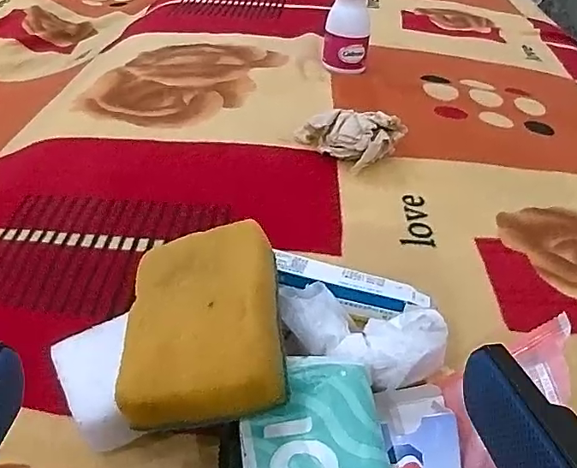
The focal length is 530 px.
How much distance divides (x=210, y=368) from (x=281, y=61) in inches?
16.89

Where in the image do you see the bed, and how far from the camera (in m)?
[551, 178], 0.429 m

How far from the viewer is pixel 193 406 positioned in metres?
0.184

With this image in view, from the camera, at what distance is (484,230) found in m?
0.370

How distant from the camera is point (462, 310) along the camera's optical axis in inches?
12.32

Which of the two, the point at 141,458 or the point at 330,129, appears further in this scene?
the point at 330,129

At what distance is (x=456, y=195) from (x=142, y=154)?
0.820ft

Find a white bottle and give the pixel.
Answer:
(347,24)

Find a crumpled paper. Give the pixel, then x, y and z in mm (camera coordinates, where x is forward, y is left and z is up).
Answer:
(350, 135), at (403, -49, 76)

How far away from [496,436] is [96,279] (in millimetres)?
261

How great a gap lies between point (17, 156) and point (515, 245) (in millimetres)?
402

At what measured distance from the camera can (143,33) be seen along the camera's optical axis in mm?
599

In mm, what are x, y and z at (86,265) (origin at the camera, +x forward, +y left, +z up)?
(310, 124, -21)

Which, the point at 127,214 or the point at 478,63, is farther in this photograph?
the point at 478,63

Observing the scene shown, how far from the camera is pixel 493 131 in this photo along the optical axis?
479mm

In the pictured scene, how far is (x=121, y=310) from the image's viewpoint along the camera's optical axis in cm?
28.8

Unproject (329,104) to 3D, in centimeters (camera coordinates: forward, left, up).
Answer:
(48.8, -3.9, 12.1)

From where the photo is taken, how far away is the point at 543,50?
0.686m

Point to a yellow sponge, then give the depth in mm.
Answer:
[205,336], 195 mm

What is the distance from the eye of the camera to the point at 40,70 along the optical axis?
0.635 metres

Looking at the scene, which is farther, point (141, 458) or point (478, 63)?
point (478, 63)
